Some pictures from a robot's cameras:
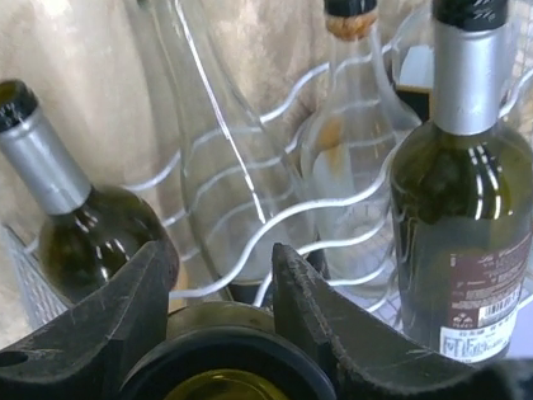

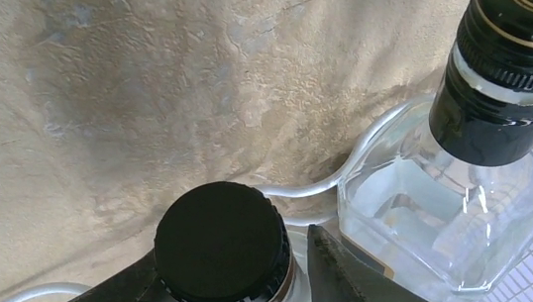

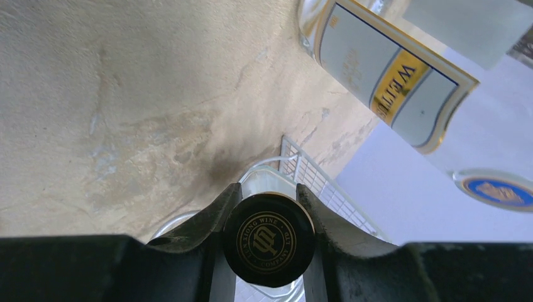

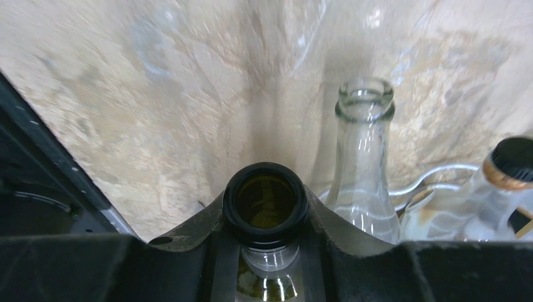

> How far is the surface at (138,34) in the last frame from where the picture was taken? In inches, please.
about 5.4 inches
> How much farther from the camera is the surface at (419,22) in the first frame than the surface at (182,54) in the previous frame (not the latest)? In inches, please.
9.9 inches
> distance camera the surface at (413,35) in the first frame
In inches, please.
about 15.2 inches
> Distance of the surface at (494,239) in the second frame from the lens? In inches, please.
about 6.1 inches
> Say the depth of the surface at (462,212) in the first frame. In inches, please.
about 11.1 inches
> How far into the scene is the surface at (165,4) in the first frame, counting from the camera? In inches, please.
about 10.4 inches
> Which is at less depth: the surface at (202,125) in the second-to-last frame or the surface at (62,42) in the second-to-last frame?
the surface at (62,42) in the second-to-last frame
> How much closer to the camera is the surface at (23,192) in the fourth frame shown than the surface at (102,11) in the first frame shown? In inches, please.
3.8 inches
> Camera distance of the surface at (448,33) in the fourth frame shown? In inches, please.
about 6.0 inches
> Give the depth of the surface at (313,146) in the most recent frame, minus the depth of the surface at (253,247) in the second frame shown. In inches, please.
4.8 inches
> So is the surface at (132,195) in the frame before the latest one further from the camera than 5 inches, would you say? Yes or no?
yes
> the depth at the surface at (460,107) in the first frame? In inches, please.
about 9.8 inches
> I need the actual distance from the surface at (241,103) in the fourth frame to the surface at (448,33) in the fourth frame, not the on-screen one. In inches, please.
about 5.0 inches
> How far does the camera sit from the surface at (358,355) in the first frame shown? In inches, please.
about 3.2 inches
